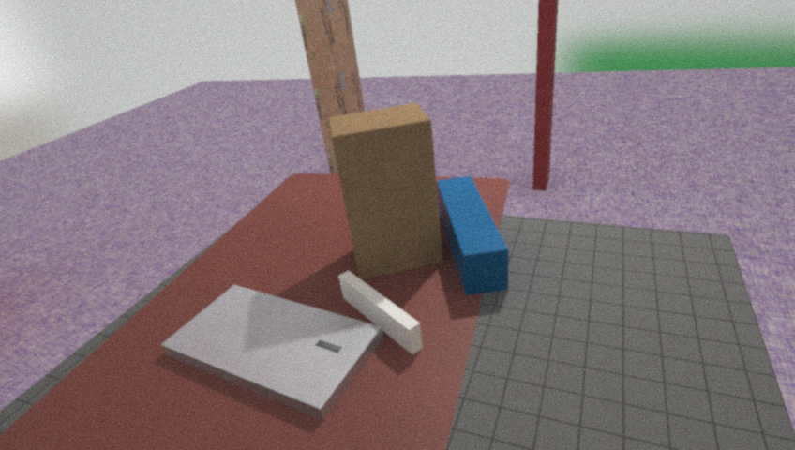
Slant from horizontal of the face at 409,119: 2°
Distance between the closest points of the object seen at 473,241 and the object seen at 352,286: 0.064 m
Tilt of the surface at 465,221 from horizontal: 0°
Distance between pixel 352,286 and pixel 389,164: 0.103 m
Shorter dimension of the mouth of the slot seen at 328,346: 0.006 m
